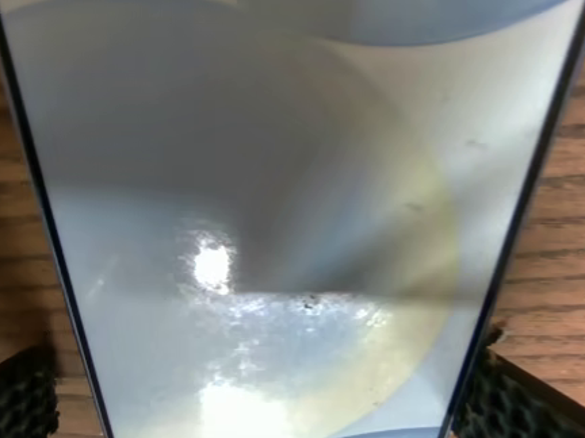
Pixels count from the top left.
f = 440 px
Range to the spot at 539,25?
6.4 cm

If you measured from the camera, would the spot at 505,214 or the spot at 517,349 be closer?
The spot at 505,214

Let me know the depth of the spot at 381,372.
9.4 cm

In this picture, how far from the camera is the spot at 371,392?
9.6 cm

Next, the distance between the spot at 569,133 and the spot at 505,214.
1.6 cm

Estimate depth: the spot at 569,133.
7.6 cm

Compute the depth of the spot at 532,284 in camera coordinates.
9.2 cm

